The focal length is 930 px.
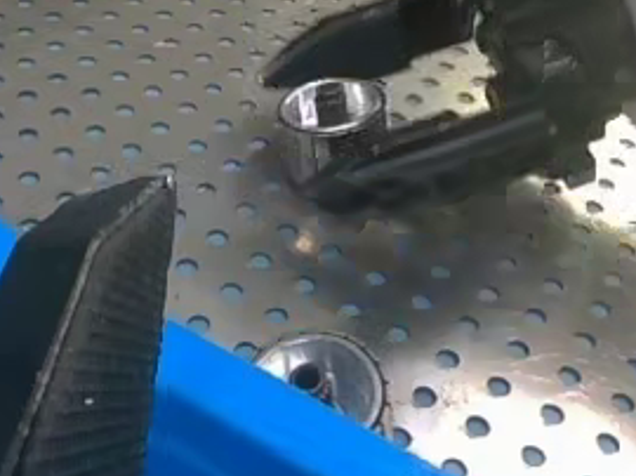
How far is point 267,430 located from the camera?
15.7 centimetres

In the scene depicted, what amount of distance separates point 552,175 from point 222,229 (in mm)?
101

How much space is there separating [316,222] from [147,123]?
0.069 m

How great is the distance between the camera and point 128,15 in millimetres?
350

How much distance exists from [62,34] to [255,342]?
15.8 cm

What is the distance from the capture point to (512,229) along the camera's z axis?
288mm

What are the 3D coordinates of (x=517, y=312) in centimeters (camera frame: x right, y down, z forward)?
(5.6, 2.0, 26.3)

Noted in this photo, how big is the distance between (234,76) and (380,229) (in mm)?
91

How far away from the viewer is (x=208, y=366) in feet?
0.538

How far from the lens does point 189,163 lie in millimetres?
291

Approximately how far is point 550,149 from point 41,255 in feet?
0.695

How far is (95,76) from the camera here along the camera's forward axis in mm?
318

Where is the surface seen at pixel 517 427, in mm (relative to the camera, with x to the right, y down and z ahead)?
(50, 46, 236)

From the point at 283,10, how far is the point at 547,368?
19.1 centimetres

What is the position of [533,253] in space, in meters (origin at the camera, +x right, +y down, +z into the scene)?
(0.065, 0.004, 0.281)

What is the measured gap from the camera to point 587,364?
253 mm

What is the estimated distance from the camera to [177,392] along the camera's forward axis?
0.160m

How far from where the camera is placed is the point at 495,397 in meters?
0.242
